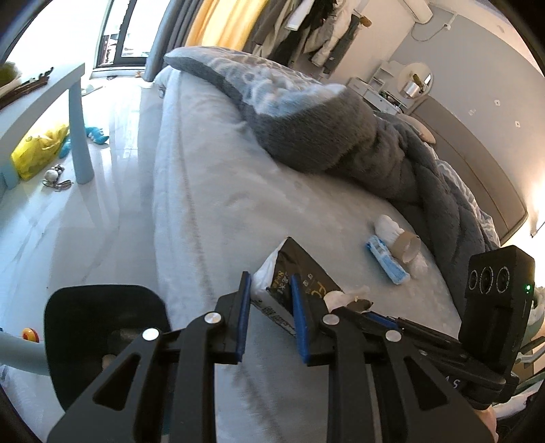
depth order the blue tissue pack at pixel (387, 261) vs the black snack wrapper at pixel (300, 269) - farther ... blue tissue pack
camera-to-bed at pixel (218, 211) distance (centimeters) ... 18.9
the cardboard tape roll at pixel (409, 247) z distance from camera (centimeters) ... 26.4
closest to lens, the dark grey blanket at pixel (317, 126) or pixel (347, 200) ... dark grey blanket at pixel (317, 126)
pixel (131, 129) depth (centimeters) ... 78.8
pixel (250, 228) z-depth (centimeters) ... 18.4
